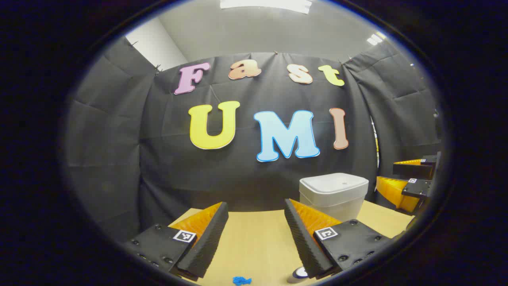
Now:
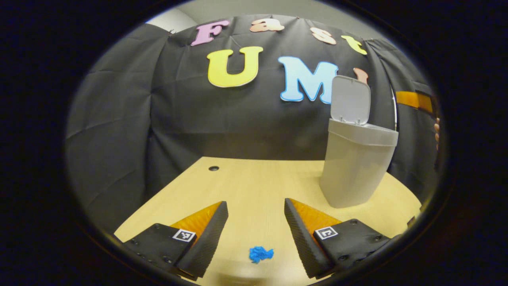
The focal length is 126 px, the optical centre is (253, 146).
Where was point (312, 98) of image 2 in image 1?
[287, 156]
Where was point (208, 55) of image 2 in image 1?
[190, 110]
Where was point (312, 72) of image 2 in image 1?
[287, 126]
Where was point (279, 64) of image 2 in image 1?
[255, 121]
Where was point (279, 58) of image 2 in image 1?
[255, 115]
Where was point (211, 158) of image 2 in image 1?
[199, 209]
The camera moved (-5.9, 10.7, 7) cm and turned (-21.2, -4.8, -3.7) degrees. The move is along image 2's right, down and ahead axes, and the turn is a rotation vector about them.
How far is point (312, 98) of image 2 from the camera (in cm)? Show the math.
In image 1: (287, 156)
Lens distortion: too large to triangulate
Estimated depth ≈ 62.0 cm
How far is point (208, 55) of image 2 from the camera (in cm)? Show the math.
In image 1: (190, 110)
Lens distortion: too large to triangulate
Estimated depth ≈ 56.9 cm
